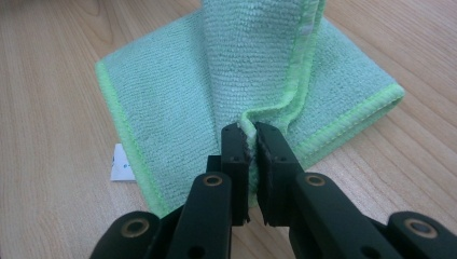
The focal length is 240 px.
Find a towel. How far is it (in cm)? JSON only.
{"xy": [249, 62], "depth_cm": 9.5}
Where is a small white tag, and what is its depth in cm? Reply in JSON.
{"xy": [121, 169], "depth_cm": 12.5}
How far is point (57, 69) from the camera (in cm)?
17.1
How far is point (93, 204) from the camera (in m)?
0.122
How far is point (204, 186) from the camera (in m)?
0.067
